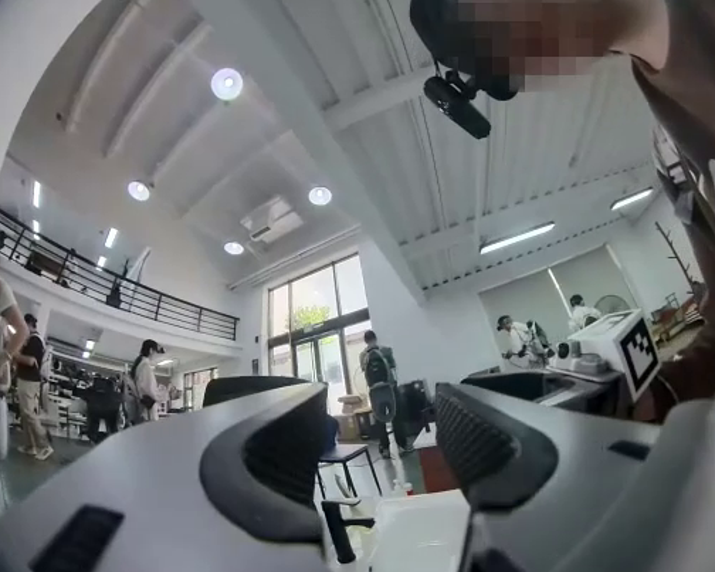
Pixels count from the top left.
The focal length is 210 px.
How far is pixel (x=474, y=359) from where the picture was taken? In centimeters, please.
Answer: 359
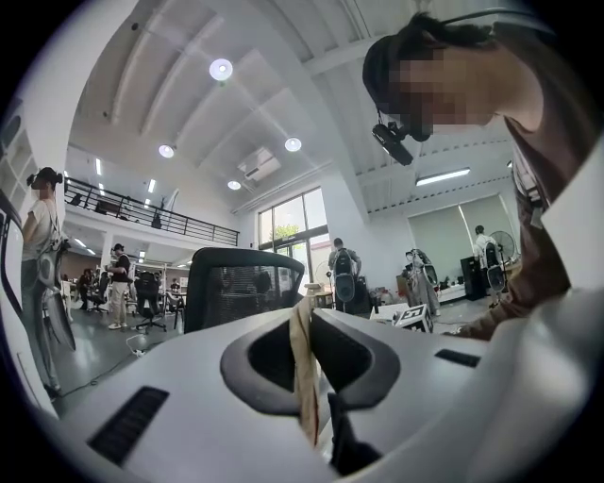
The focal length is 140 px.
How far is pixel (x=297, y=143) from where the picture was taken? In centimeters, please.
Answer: 371
